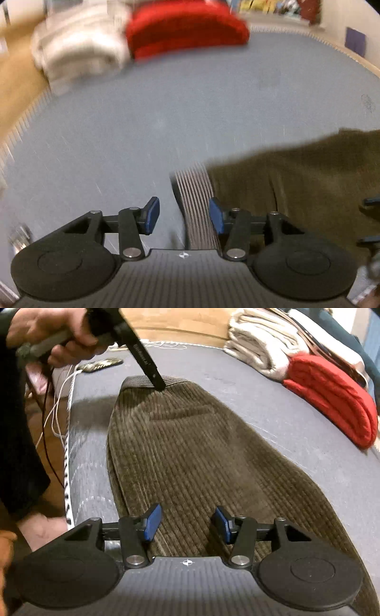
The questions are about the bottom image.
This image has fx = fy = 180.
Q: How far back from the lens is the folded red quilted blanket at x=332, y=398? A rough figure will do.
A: 0.58 metres
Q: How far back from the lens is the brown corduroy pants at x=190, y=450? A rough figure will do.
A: 0.22 metres
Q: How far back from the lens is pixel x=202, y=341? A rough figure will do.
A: 1.04 metres
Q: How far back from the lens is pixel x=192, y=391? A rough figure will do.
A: 0.30 metres
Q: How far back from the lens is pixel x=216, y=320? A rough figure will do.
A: 0.92 metres
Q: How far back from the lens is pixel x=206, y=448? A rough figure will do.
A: 0.23 metres
